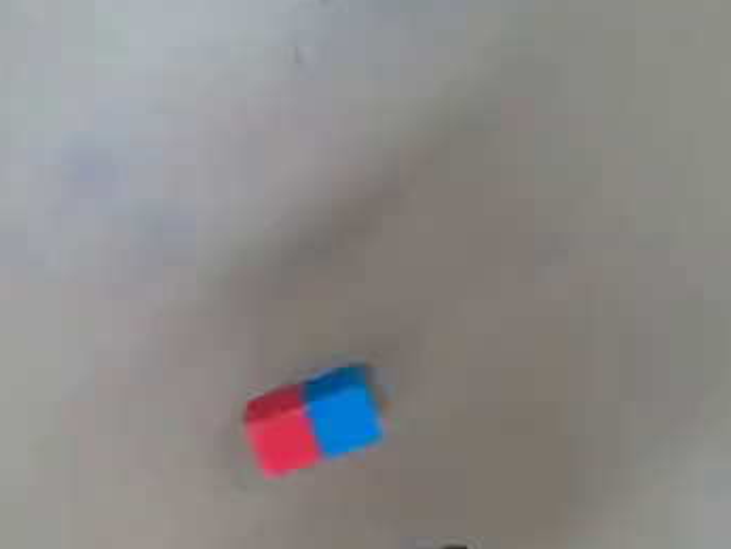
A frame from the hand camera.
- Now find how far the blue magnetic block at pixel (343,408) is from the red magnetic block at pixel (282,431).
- 3.6 centimeters
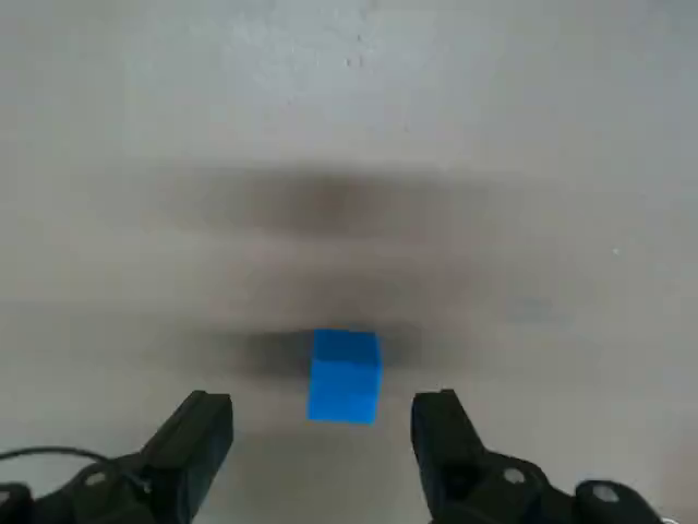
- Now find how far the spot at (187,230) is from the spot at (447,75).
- 15.1 centimeters
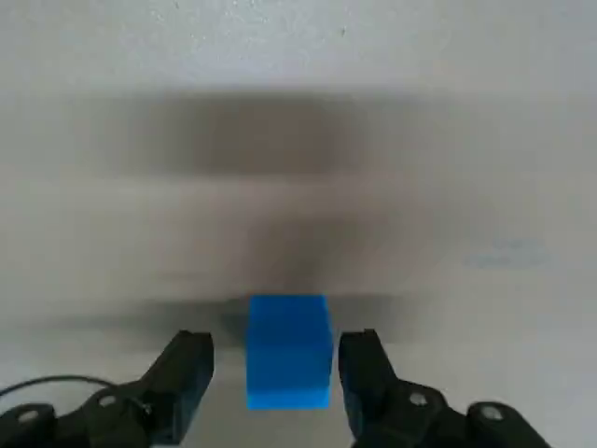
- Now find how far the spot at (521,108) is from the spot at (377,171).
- 6.3 centimeters
